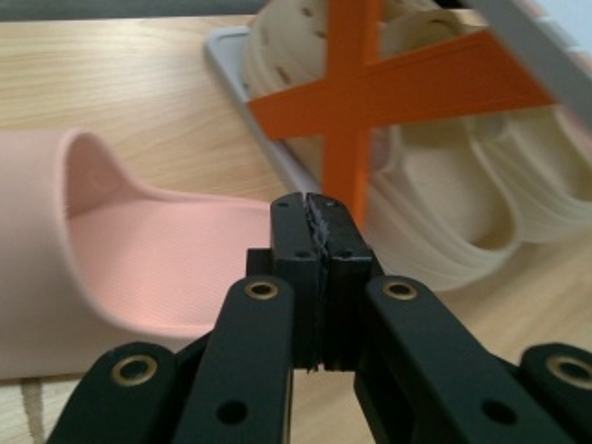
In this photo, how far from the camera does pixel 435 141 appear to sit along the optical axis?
0.291 m

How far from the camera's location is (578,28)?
0.513 ft

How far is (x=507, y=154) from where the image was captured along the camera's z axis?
0.978ft

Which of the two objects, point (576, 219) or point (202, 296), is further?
point (576, 219)

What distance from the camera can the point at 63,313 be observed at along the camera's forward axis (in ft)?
0.500

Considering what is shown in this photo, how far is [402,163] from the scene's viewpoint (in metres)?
0.241

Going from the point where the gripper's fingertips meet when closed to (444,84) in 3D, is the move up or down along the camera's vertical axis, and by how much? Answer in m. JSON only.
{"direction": "up", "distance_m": 0.060}

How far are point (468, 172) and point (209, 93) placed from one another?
19.7 centimetres

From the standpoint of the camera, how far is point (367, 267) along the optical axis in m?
0.084

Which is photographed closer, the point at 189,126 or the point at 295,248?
the point at 295,248

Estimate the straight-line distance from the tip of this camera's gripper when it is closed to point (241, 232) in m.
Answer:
0.121

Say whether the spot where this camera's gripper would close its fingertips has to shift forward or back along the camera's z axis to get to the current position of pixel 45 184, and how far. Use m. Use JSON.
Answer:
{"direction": "forward", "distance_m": 0.031}

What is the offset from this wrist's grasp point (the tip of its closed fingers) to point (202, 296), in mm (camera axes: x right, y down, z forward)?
(-48, 36, 86)

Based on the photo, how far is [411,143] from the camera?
0.969ft

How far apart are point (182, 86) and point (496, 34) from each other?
22.3 cm

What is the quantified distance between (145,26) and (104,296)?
24.2 cm

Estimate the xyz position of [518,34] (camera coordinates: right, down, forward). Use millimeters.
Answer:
(77, -65, 144)

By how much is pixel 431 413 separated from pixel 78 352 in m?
0.161

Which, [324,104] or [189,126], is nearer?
[324,104]

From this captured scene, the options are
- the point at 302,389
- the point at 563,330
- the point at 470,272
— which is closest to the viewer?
the point at 302,389

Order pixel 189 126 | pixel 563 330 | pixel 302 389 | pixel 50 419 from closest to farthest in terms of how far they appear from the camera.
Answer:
pixel 50 419 → pixel 302 389 → pixel 189 126 → pixel 563 330

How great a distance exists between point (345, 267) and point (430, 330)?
0.023m

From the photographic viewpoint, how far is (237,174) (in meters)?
0.279

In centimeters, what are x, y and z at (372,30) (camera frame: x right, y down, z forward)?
(3.6, -9.2, 19.4)

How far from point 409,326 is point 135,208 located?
0.179 m

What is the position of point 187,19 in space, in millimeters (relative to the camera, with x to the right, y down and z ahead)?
(-94, -176, 342)

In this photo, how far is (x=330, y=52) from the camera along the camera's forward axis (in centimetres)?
21.5
